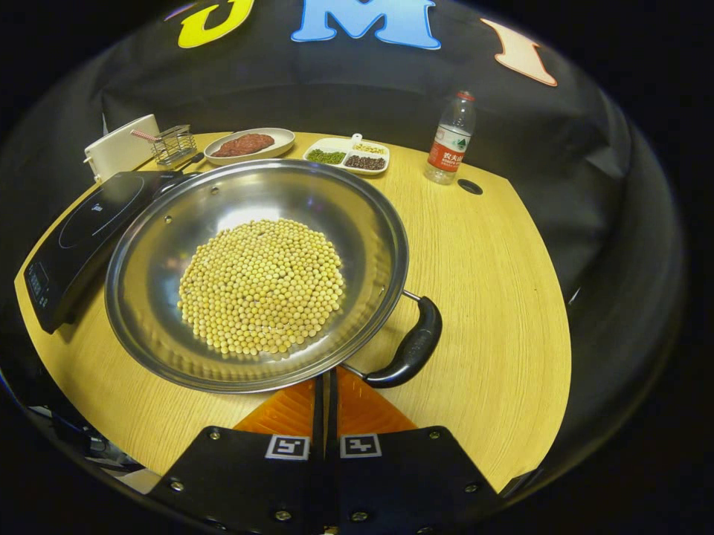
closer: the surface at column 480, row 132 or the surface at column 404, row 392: the surface at column 404, row 392
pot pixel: column 256, row 272
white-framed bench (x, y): white-framed bench not visible
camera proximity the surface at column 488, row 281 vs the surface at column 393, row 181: the surface at column 488, row 281
